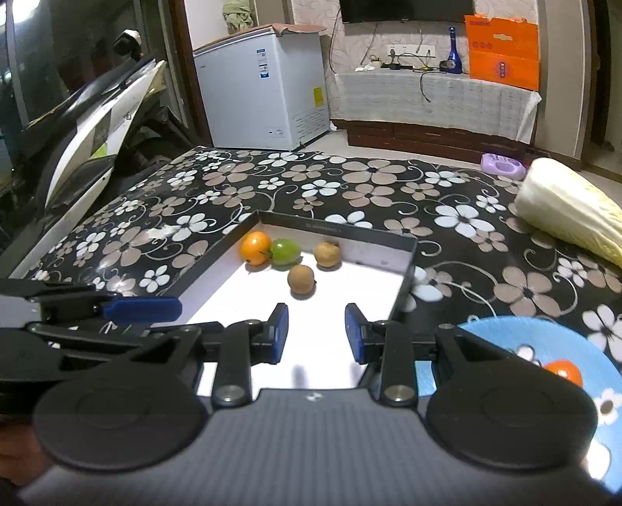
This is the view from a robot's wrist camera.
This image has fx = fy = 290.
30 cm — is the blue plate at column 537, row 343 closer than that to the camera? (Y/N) Y
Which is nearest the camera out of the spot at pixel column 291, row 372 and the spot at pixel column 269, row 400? the spot at pixel column 269, row 400
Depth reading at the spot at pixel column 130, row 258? 34.4 cm
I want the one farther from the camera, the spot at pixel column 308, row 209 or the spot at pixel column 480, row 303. the spot at pixel column 308, row 209
